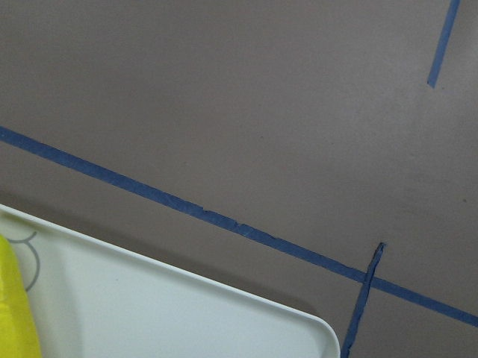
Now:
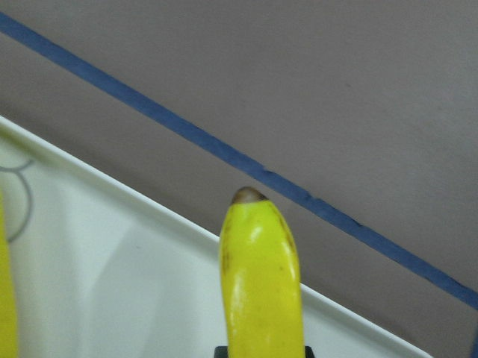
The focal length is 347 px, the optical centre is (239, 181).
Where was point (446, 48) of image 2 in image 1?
[329, 96]
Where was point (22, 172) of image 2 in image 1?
[30, 241]
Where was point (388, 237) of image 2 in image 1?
[294, 243]
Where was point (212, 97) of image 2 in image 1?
[158, 163]
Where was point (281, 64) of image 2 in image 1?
[207, 129]
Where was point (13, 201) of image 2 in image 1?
[27, 263]
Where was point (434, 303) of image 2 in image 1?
[329, 282]
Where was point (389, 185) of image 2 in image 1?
[293, 206]
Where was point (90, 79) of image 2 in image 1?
[66, 164]
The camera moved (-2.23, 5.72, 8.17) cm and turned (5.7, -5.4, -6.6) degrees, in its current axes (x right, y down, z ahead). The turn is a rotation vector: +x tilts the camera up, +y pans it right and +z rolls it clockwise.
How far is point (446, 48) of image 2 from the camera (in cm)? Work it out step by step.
Same point in image 1: (329, 96)
Lens distortion: small
Corrected for the turn = (329, 96) rotated by (-5.7, 5.4, 6.6) degrees = (370, 143)
Shift in y = 143 - 48 = 95 px
Pixels from centre = 143 - 181 = -38 px
Depth = (focal length · move down - pixels from centre · move ahead) / shift = (347 · 5.72 - (-38) · 8.17) / 95 = (1984.84 - (-310.46)) / 95 = 2295.3 / 95 = 24.2 cm
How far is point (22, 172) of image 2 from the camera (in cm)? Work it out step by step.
Same point in image 1: (30, 241)
Lens distortion: small
Corrected for the turn = (30, 241) rotated by (-5.7, 5.4, 6.6) degrees = (62, 251)
Shift in y = 251 - 172 = 79 px
Pixels from centre = 251 - 181 = 70 px
Depth = (focal length · move down - pixels from centre · move ahead) / shift = (347 · 5.72 - 70 · 8.17) / 79 = (1984.84 - 571.9) / 79 = 1412.94 / 79 = 17.9 cm
